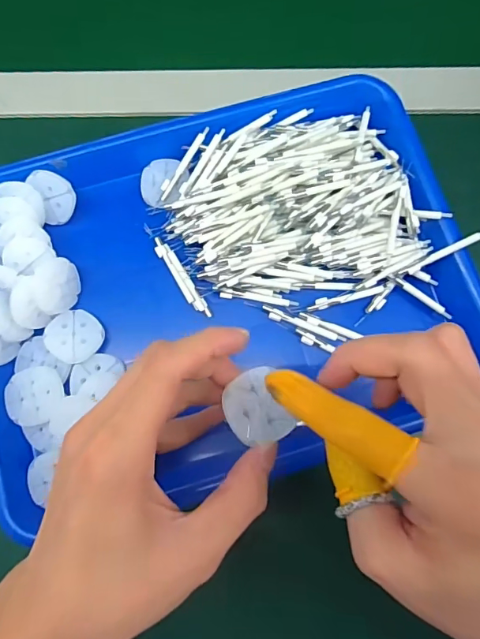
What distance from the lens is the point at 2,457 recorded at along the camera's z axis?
0.273 metres

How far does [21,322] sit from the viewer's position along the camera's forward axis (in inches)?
11.03

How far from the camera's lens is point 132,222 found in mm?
321

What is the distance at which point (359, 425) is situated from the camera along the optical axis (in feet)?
0.593

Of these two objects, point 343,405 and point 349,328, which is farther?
point 349,328

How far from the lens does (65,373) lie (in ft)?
0.964

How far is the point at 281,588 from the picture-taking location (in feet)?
1.061

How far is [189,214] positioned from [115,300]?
0.260 ft

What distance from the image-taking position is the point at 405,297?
1.045 ft

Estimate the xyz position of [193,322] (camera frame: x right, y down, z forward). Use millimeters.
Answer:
(-33, 1, 310)

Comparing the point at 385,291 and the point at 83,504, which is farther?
the point at 385,291

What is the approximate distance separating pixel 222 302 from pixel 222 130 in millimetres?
121

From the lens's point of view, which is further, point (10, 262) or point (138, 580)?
point (10, 262)

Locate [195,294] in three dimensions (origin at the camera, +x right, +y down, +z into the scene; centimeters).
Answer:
(-3.1, -1.8, 30.8)

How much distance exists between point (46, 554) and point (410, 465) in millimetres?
153

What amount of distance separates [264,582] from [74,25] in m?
0.817

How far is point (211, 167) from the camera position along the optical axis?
1.024ft

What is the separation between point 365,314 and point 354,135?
0.131 m

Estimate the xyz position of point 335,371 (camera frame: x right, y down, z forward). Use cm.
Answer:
(4.2, 2.2, 20.4)

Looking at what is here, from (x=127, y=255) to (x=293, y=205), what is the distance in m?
0.122

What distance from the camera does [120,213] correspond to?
1.055 feet
